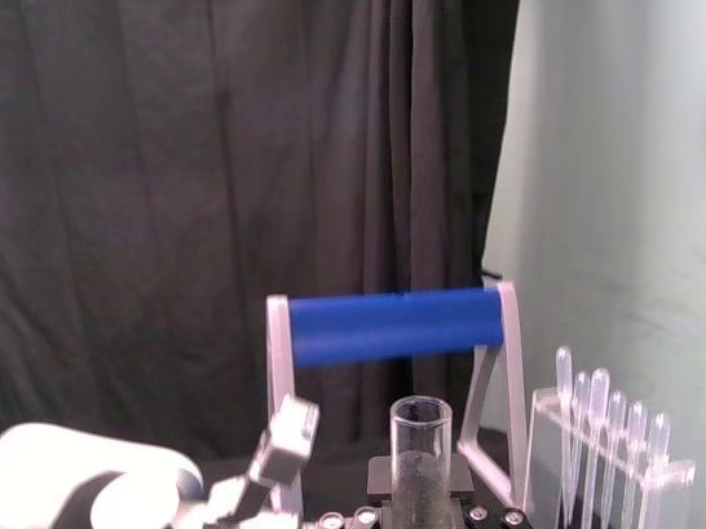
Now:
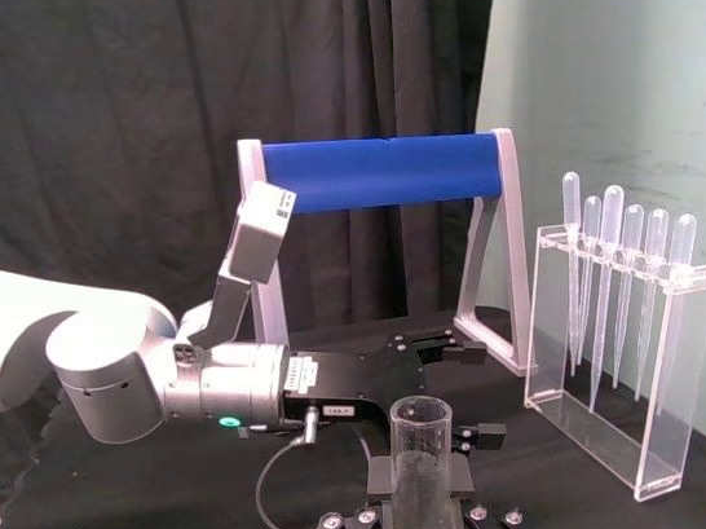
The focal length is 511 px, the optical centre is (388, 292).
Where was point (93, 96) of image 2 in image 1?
[133, 199]
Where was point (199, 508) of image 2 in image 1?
out of view
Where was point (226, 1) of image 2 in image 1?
[261, 123]
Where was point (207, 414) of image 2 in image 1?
out of view
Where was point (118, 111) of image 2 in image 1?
[154, 213]
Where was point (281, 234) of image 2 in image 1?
[306, 453]
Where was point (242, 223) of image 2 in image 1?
[274, 444]
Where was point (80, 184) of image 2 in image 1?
[113, 276]
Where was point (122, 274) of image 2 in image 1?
[142, 362]
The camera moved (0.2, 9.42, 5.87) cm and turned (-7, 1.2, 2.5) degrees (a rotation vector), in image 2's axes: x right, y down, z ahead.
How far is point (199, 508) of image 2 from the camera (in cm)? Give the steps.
Match in image 1: out of view, so can't triangulate
Estimated depth ≈ 42.2 cm
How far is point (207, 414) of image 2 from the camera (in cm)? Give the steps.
Match in image 1: out of view, so can't triangulate
Estimated depth ≈ 35.4 cm
